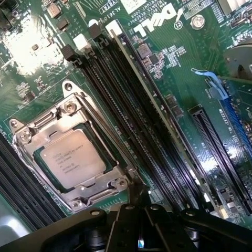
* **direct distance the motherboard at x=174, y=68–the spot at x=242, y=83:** 0.051m
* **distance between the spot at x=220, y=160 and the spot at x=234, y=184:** 0.022m
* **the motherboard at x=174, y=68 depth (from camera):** 0.136m
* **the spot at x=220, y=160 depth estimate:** 0.142m
